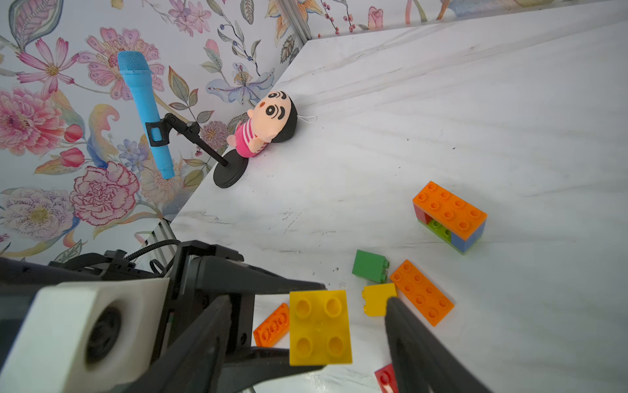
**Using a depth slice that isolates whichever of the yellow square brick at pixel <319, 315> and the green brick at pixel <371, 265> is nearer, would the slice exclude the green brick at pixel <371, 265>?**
yes

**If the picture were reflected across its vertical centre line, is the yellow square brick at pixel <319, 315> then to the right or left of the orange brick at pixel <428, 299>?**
right

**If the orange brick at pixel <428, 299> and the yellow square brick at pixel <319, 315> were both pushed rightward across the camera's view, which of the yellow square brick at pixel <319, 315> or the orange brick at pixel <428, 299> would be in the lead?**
the orange brick

